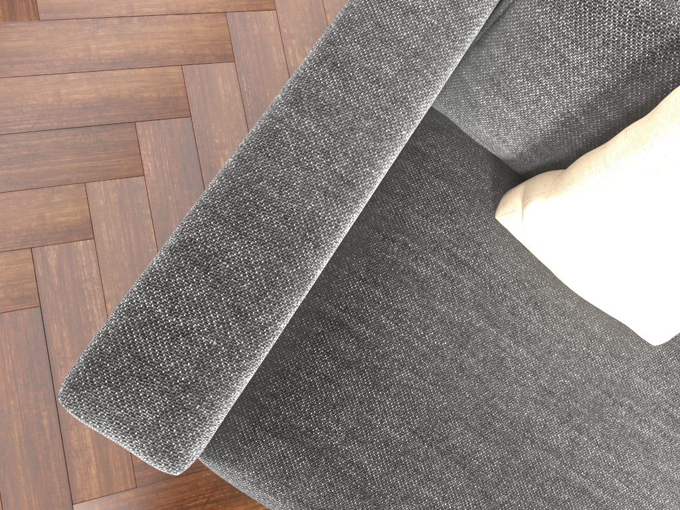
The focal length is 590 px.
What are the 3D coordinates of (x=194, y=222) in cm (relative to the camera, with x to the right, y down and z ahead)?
(-20, -6, 80)

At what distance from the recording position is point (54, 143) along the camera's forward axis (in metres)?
1.37

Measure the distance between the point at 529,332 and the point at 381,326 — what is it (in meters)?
0.32

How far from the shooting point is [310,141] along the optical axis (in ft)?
2.78

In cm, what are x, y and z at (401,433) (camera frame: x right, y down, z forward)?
(11, 31, 110)

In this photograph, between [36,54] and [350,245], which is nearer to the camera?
[350,245]

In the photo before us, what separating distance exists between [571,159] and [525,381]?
446 mm

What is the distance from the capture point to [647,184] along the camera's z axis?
0.93m

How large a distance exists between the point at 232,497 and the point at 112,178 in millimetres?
800

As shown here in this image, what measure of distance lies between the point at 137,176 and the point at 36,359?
18.6 inches

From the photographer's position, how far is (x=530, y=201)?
1.12 metres

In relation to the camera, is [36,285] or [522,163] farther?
[36,285]

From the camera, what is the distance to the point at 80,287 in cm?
135

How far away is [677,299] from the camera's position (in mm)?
1127

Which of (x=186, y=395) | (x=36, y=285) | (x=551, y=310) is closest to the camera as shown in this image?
(x=186, y=395)

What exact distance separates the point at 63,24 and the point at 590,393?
146 cm

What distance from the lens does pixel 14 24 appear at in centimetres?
138

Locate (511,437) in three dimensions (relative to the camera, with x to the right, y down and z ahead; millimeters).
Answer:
(338, 335, 1158)

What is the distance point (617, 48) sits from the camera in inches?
37.5

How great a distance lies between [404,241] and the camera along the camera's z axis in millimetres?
1164

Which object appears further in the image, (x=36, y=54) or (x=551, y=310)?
(x=36, y=54)

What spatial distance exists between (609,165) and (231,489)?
106cm

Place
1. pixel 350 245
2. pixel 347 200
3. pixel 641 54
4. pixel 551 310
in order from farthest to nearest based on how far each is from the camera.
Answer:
1. pixel 551 310
2. pixel 350 245
3. pixel 641 54
4. pixel 347 200
